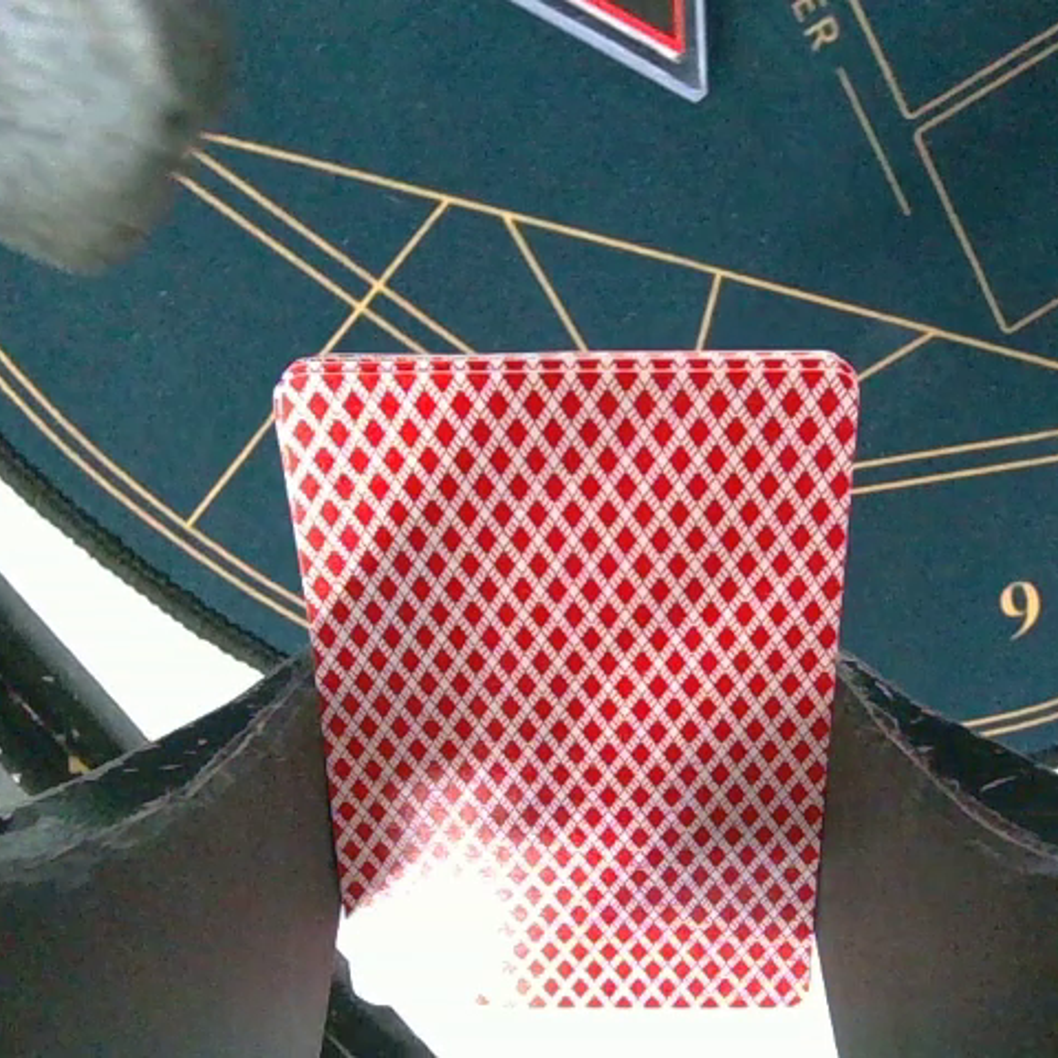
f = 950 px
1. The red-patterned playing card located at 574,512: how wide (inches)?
2.4 inches
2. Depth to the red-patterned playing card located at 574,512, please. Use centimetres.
10.7 centimetres
